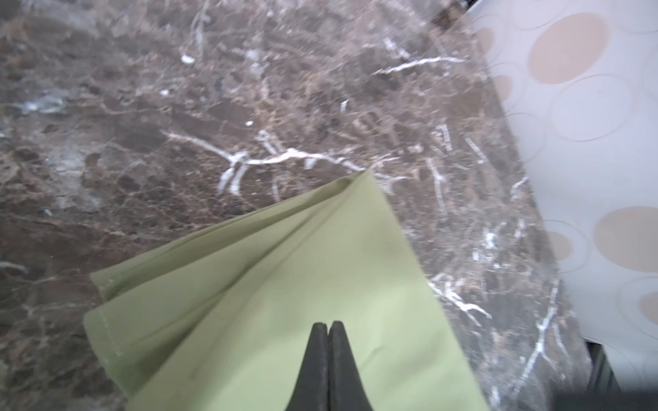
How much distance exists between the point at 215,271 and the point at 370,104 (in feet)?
0.710

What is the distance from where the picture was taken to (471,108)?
1.246ft

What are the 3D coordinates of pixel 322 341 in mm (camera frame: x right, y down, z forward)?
(-1, 45, 81)

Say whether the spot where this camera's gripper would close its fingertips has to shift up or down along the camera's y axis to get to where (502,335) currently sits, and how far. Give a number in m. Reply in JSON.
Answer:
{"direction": "down", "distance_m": 0.099}

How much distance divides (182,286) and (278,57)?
18.6 centimetres

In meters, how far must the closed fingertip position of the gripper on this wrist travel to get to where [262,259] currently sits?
0.071

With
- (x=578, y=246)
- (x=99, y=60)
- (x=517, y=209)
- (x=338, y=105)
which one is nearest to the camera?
(x=99, y=60)

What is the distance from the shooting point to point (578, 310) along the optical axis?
1.499 feet

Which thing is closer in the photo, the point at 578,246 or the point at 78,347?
the point at 78,347

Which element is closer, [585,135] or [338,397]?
[338,397]

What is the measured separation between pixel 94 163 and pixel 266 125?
10.5cm

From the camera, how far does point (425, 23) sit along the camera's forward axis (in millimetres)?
365

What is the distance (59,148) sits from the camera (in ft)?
0.397

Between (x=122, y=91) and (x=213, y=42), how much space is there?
0.074 m

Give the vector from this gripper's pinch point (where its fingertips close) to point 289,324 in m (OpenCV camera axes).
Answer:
(-0.022, 0.019, 0.051)

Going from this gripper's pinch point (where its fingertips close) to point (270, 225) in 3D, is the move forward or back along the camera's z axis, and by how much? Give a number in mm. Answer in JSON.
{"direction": "forward", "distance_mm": 68}

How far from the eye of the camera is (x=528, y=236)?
0.382 m

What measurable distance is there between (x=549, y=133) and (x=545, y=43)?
0.161 meters

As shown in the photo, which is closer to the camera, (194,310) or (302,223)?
(194,310)

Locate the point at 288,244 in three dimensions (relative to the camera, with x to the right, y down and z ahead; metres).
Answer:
(-0.026, 0.026, 0.161)

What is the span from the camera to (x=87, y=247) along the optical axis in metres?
0.118

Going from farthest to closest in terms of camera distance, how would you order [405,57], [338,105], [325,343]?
[405,57]
[338,105]
[325,343]

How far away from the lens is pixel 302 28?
228 mm

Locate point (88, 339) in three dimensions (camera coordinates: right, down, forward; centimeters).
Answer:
(-11.5, 6.0, 11.1)

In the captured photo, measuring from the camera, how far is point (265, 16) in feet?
0.682

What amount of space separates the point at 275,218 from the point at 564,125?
0.579 metres

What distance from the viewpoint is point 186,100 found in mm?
158
